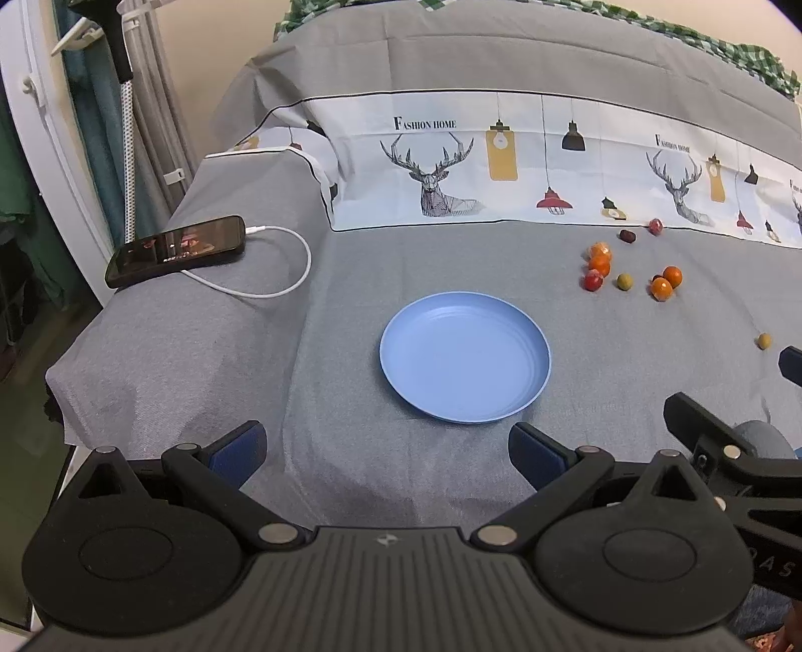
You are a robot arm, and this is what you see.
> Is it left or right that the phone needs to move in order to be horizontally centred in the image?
Right
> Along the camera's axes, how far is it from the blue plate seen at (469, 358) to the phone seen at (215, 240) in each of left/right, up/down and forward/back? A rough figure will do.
28 cm to the left; 13 cm up; 8 cm back
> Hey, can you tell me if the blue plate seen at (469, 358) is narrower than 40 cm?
Yes
